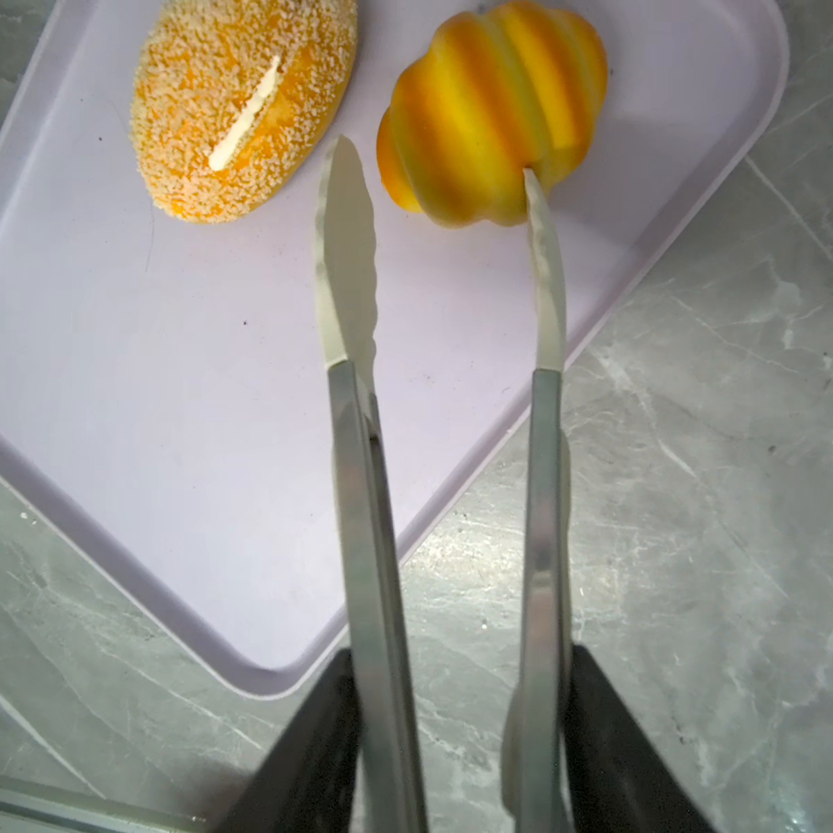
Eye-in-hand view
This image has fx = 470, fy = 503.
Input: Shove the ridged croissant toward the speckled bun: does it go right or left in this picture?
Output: left
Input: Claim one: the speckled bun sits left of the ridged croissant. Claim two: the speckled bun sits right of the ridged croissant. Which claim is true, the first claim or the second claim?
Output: the first claim
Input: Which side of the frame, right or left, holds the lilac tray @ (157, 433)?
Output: left
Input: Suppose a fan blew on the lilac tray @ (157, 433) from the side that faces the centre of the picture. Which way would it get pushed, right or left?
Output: left
